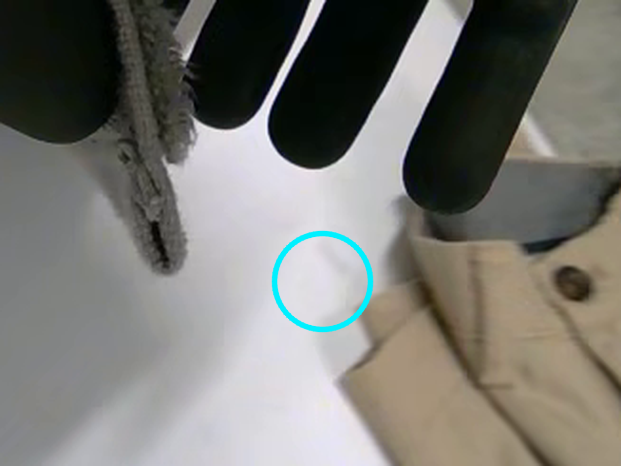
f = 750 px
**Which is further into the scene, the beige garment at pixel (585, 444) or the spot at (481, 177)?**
The beige garment at pixel (585, 444)

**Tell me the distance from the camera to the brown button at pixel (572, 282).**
13.9 inches

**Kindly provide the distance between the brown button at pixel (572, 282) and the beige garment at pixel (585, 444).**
3.0 inches

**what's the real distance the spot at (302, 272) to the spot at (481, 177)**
7.2 inches

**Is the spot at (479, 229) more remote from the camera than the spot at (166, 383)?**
Yes

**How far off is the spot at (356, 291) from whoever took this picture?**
12.7 inches

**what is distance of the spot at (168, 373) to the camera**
8.8 inches

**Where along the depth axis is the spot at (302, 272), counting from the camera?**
11.8 inches

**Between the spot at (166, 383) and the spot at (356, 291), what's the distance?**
4.7 inches

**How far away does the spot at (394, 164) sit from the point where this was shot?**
15.9 inches

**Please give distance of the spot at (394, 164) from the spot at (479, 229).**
2.8 inches

